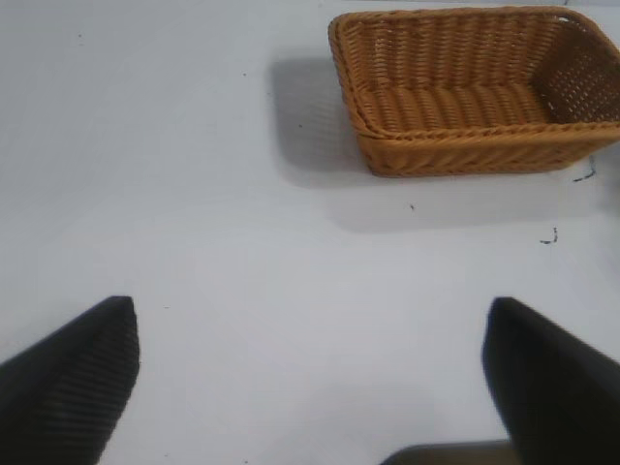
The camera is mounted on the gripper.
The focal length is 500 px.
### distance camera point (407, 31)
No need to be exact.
18 inches.

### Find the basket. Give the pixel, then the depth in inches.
(475, 93), 20 inches

